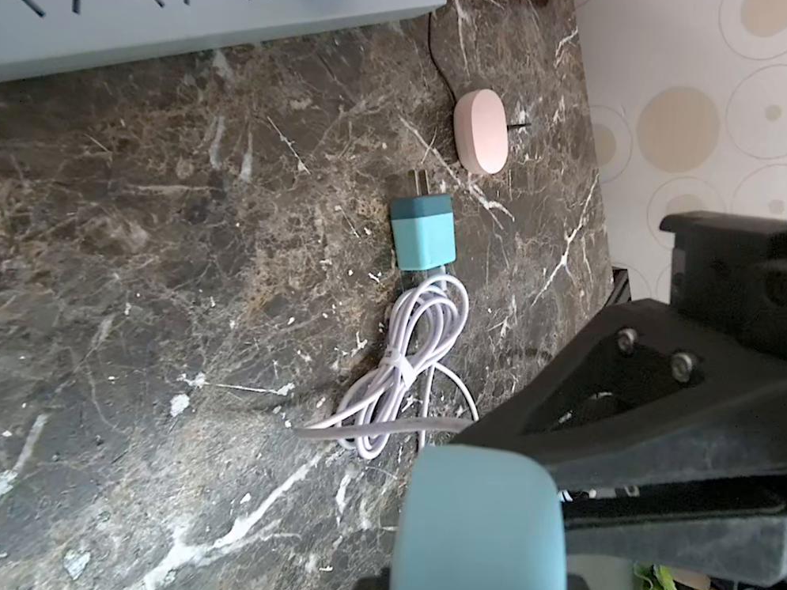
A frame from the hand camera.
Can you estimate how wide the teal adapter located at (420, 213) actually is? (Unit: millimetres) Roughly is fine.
41
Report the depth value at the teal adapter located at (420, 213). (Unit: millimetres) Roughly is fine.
339
